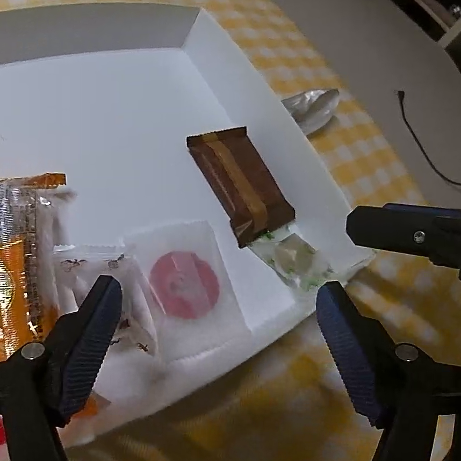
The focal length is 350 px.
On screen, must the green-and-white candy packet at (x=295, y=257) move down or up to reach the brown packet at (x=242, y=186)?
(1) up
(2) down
1
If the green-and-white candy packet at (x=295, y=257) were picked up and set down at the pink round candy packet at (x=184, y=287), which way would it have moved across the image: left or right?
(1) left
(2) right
1
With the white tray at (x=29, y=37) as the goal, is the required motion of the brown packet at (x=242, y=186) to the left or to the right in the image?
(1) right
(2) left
2
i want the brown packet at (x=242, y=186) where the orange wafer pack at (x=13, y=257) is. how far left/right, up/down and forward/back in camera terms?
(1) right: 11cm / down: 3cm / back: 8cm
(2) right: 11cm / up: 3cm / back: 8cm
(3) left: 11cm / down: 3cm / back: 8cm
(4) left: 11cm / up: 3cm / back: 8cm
3
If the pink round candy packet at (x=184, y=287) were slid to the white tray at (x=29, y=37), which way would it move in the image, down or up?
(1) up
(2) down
1
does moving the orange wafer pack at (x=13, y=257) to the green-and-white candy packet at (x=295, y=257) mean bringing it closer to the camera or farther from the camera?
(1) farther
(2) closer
1
